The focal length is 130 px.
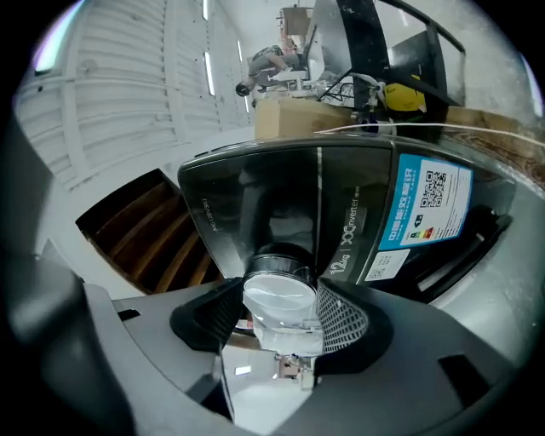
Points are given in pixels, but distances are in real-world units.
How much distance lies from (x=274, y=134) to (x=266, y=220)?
2.478 ft

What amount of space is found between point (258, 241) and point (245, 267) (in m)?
0.047

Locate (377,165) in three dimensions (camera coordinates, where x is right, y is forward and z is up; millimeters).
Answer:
(52, 54, 26)

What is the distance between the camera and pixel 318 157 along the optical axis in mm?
71

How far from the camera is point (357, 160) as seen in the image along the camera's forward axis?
5.6 cm

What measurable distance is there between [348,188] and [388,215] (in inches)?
1.41

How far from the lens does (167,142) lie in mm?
1476

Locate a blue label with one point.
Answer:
(418, 209)

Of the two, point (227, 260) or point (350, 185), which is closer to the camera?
point (350, 185)

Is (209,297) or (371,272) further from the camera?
(371,272)

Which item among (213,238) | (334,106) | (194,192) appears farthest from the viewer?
(334,106)

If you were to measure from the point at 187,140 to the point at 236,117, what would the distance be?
10.138 feet

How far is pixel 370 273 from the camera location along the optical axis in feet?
0.335

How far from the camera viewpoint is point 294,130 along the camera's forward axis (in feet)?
2.116

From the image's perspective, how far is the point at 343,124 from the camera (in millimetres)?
624

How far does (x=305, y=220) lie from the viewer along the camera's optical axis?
0.093 meters

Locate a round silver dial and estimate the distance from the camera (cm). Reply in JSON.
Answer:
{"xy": [279, 292], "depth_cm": 9.1}

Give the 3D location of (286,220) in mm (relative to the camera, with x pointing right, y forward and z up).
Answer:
(5, 78, -2)

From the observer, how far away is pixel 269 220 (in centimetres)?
8.0
